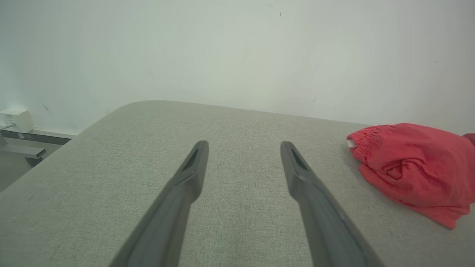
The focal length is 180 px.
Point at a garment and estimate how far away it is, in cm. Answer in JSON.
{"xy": [411, 168], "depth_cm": 21.4}
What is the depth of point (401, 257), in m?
0.183
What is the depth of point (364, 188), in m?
0.259
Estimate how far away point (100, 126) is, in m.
0.364
